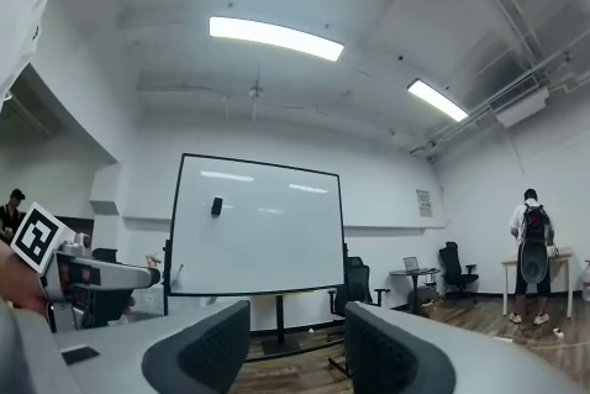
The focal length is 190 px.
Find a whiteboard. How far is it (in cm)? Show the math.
Pixel: (275, 236)
Endpoints: (257, 163), (257, 293)
Span in the image = 293 - 163 = 130 px
True span ≈ 89.9 cm
Depth = focal length · true span / span in the image = 190 · 89.9 / 130 = 131.4 cm
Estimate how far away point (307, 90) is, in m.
2.486
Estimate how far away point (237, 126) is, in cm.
266.7
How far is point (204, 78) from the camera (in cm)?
211.8
